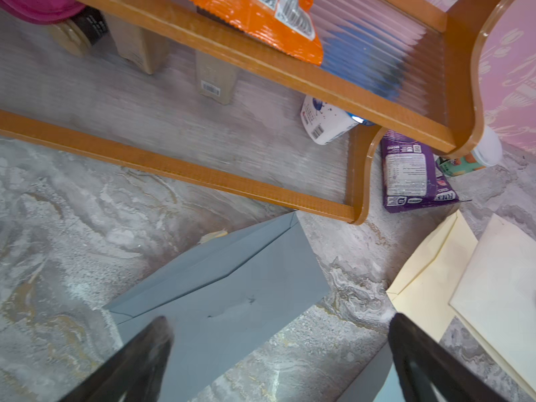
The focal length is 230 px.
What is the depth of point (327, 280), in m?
0.30
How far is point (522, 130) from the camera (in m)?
0.50
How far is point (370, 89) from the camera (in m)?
0.17
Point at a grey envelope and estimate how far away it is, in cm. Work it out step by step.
Pixel: (225, 295)
Opposite edges: (189, 250), (255, 349)
Size in the image = √((255 - 189)² + (349 - 250)²) = 119 px
Physical size ≈ 12.8 cm
Depth = focal length · physical size / size in the image = 230 · 12.8 / 119 = 24.7 cm
